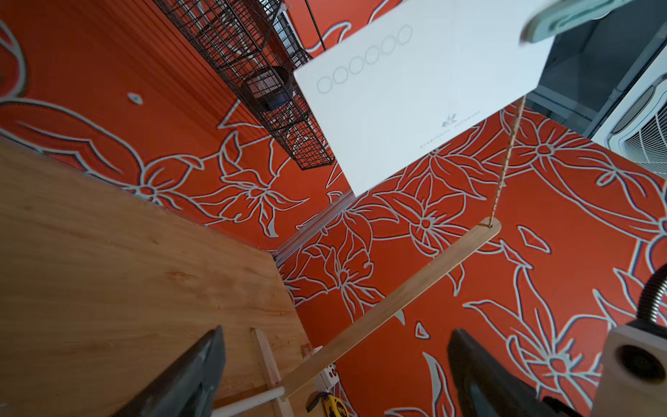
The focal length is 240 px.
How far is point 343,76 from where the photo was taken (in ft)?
0.361

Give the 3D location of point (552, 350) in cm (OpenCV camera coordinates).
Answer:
(48.7, 29.6, 53.2)

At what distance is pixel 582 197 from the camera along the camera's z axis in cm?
60.7

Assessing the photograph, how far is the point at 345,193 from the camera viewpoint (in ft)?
2.801

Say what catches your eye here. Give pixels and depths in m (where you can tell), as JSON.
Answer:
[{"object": "tape measure", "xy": [335, 407], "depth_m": 0.514}, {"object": "wire basket", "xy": [249, 51]}]

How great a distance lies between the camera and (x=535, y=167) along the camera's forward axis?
26.49 inches

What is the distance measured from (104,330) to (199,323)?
0.130 meters

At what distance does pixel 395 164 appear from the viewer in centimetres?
16.4

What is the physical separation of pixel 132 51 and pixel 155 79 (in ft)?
0.136

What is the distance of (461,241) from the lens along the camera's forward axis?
0.383 metres

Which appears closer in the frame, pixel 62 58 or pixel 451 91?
pixel 451 91

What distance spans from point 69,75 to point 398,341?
804 mm

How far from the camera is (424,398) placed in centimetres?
59.2

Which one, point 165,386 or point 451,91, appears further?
point 451,91

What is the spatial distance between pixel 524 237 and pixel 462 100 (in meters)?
0.652

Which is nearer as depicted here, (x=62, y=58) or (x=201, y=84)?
(x=62, y=58)

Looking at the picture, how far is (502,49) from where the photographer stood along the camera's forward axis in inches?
5.12

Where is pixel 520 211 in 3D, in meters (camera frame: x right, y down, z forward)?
(0.513, 0.008, 0.650)
